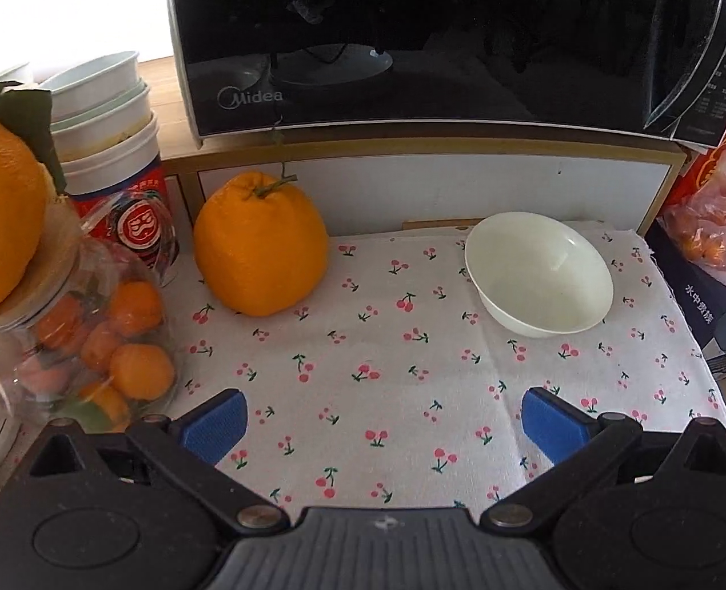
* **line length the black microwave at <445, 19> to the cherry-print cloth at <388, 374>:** 226 millimeters.
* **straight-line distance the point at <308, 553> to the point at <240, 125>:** 246 millimeters.
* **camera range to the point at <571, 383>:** 271 millimeters.
